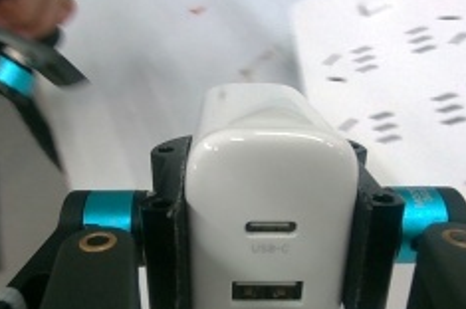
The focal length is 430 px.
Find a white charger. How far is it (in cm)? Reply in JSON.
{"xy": [270, 173], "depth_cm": 7.8}
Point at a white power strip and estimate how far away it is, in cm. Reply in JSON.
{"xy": [417, 82], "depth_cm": 18.6}
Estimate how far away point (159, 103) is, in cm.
30.0
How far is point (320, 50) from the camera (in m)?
0.219
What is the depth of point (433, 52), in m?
0.189
